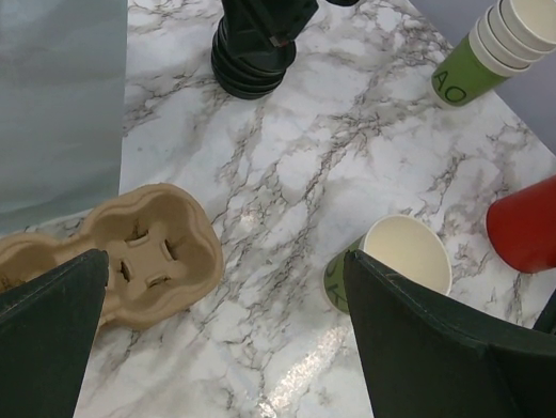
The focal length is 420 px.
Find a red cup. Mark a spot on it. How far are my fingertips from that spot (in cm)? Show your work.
Where the fingertips would meet: at (223, 259), depth ≈ 14.9 cm
Red cup: at (531, 225), depth ≈ 49.1 cm
Ahead = object depth - fingertip depth = 49.1 - 14.9 = 34.2 cm
Right of the fingertips ≈ 35.1 cm
Down from the fingertips ≈ 0.4 cm
Distance = √(ahead² + right² + down²) = √(34.2² + 35.1² + 0.4²) = 49.0 cm
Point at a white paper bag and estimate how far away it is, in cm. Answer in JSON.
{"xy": [12, 30], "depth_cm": 18.0}
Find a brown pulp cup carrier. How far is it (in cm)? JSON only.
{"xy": [155, 232], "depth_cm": 38.3}
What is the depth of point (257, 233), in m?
0.449
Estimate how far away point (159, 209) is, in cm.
36.8
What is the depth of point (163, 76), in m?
0.485
